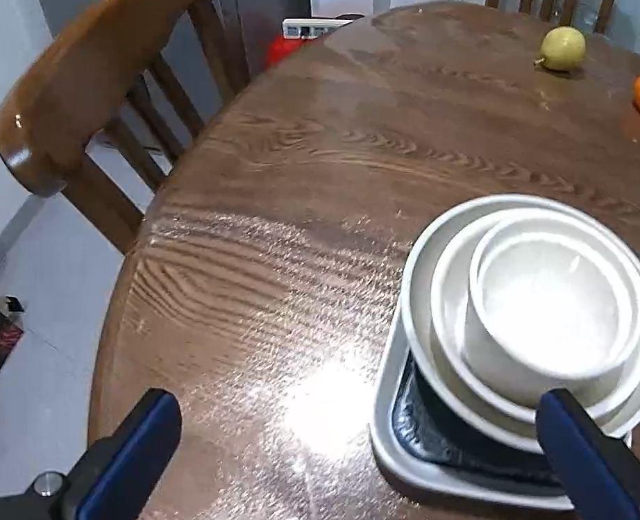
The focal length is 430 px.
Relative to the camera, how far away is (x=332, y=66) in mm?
450

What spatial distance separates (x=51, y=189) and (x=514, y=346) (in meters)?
0.298

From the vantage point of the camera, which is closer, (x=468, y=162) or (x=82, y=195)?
(x=82, y=195)

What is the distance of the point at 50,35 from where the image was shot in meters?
1.270

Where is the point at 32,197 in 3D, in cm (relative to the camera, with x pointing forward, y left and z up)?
(146.6, 120.6, 26.4)

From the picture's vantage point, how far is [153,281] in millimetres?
293

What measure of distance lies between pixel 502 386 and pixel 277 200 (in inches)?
8.82

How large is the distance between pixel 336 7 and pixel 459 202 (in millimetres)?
1304

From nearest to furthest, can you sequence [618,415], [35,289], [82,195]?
1. [618,415]
2. [82,195]
3. [35,289]

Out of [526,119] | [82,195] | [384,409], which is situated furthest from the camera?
[526,119]

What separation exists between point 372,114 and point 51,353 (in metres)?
1.244

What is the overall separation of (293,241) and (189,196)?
106 millimetres

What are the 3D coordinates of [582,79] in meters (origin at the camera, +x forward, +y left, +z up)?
(0.428, -0.325, 0.234)

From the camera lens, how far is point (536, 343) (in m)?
0.162

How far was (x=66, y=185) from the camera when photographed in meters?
0.275

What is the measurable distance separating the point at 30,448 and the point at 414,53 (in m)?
1.341

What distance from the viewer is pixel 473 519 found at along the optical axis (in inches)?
7.25

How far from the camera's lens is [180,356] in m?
0.257

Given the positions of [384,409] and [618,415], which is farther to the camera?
[384,409]

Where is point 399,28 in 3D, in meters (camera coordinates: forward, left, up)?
(0.508, -0.100, 0.313)

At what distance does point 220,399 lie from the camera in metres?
0.239

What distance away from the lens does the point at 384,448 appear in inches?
7.33

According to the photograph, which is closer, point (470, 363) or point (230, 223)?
point (470, 363)
